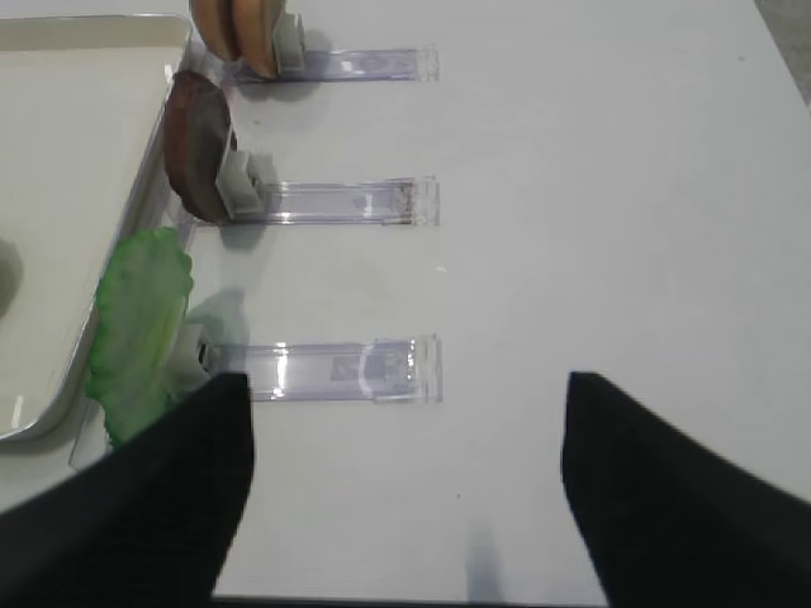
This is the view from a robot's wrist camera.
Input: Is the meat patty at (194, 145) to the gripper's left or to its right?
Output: Left
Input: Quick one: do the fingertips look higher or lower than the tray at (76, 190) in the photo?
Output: Lower
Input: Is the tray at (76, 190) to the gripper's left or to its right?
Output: Left
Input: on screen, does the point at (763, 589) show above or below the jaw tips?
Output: Below
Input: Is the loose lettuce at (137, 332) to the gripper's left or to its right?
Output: Left
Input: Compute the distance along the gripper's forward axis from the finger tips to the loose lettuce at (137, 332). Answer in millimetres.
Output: 156 mm
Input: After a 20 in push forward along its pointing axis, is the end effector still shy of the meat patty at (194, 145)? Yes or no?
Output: No
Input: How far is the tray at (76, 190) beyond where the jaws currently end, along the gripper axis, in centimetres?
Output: 32.8 cm
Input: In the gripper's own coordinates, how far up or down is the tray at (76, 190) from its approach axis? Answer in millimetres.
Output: 32 mm down
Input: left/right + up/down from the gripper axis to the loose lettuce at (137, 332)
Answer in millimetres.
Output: 125 mm to the left / 59 mm down
